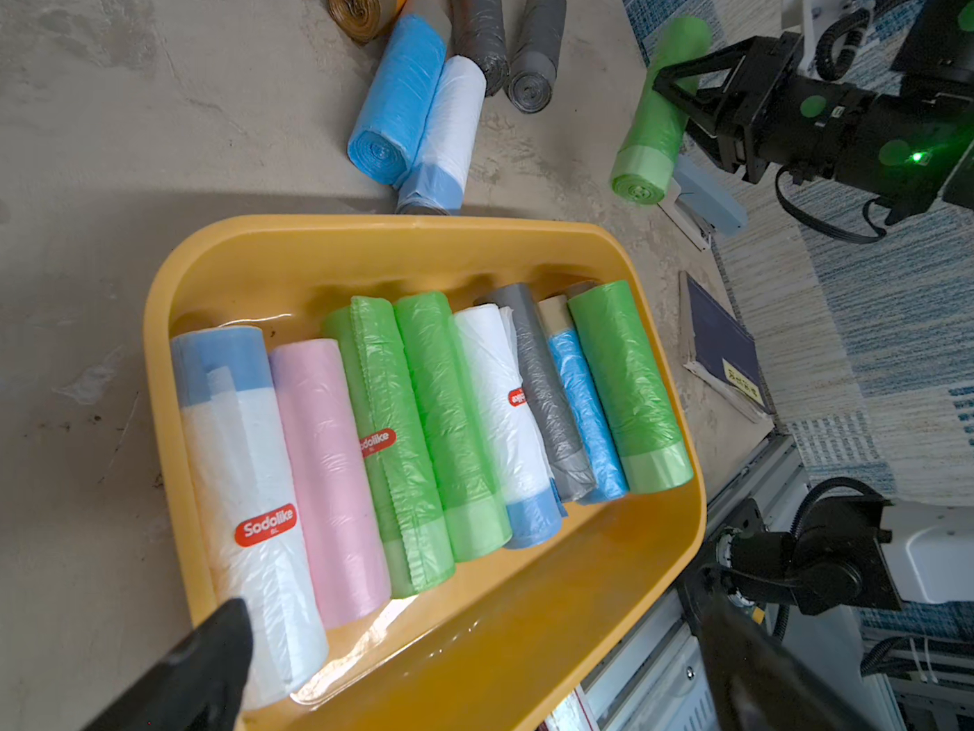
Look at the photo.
the green roll @ (614, 338) width, estimated (mm)	46
the grey plastic roll @ (545, 396) z distance from camera (mm)	326
